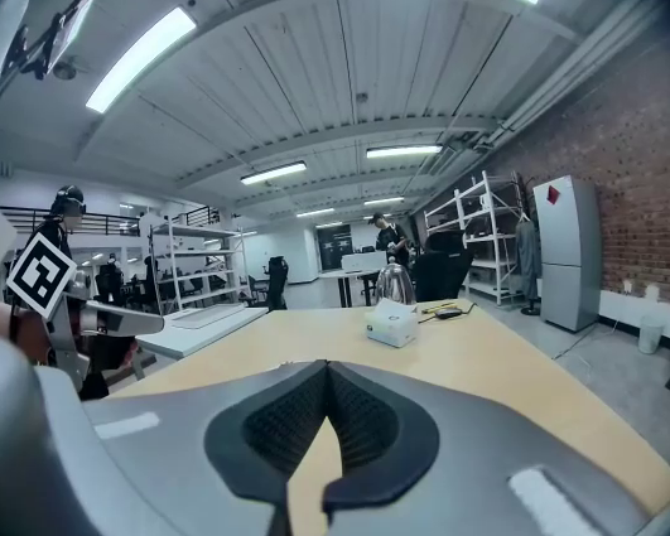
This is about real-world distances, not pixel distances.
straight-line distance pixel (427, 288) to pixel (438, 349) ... 3.1 feet
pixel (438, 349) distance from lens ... 1.4 feet
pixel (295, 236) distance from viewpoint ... 15.9 feet
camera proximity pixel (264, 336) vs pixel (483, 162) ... Pixel (264, 336)
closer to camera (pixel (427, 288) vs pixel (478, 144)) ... Pixel (427, 288)
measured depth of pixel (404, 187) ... 15.0 feet
